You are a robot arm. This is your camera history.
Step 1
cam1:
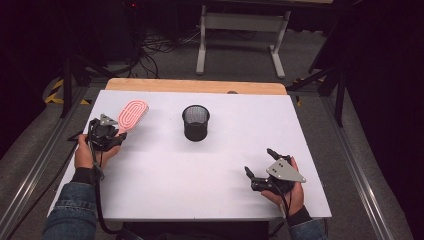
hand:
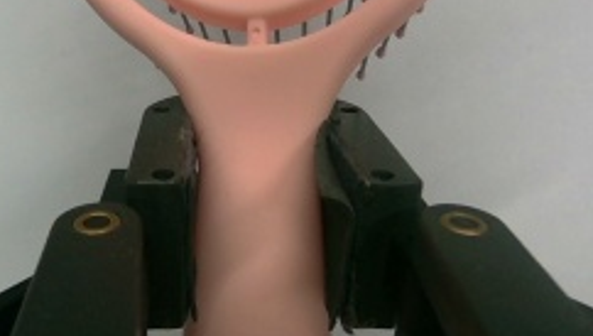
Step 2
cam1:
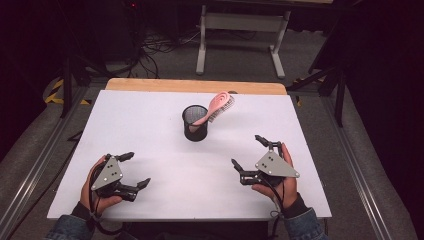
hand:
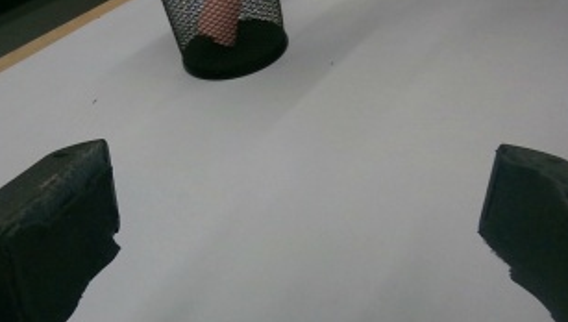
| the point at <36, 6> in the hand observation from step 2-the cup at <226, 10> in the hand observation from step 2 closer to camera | cup at <226, 10> in the hand observation from step 2 |
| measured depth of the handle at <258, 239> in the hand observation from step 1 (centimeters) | 8.2 |
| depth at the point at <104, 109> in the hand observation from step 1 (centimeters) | 15.0 |
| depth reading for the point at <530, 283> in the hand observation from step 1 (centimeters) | 6.7 |
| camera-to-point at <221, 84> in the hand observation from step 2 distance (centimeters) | 28.6 |
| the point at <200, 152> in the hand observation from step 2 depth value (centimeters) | 23.4 |
